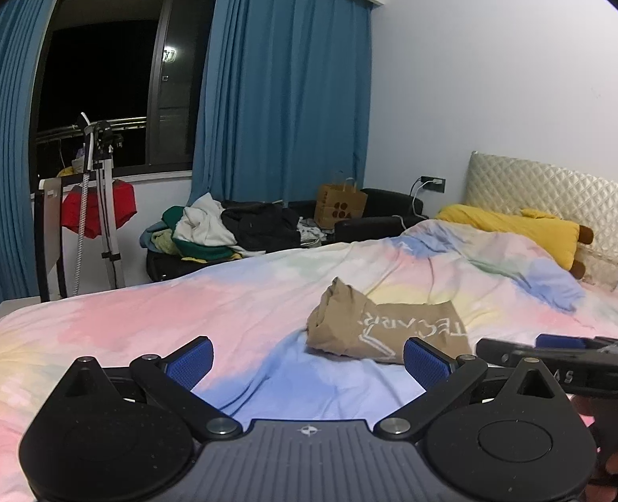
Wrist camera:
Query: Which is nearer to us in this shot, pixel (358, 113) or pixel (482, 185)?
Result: Looking at pixel (358, 113) and pixel (482, 185), the camera sits closer to pixel (482, 185).
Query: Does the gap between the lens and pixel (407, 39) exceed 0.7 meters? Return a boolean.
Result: True
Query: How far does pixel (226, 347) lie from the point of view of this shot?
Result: The distance from the camera to pixel (226, 347) is 0.46 meters.
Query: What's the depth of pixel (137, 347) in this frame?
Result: In this image, the depth of pixel (137, 347) is roughly 0.42 meters.
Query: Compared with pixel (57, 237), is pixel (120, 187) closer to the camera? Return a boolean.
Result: False
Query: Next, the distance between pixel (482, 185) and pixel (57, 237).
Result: Straight-line distance, pixel (482, 185) to pixel (57, 237): 2.14 meters.
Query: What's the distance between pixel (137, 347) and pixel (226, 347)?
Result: From pixel (137, 347) to pixel (226, 347) it is 0.16 meters.
